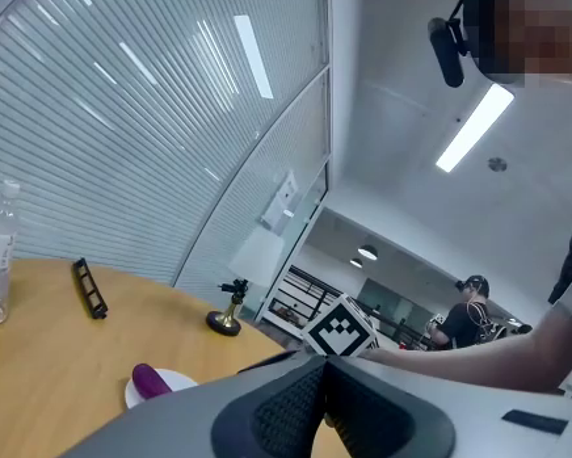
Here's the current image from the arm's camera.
(1) Is point (421, 227) in excess of 400 cm from the lens? (yes/no)
Solution: no
(2) Is point (268, 333) in excess of 100 cm from the lens? (yes/no)
Solution: yes
(3) Is point (173, 145) in excess of 30 cm from the lens? (yes/no)
Solution: yes
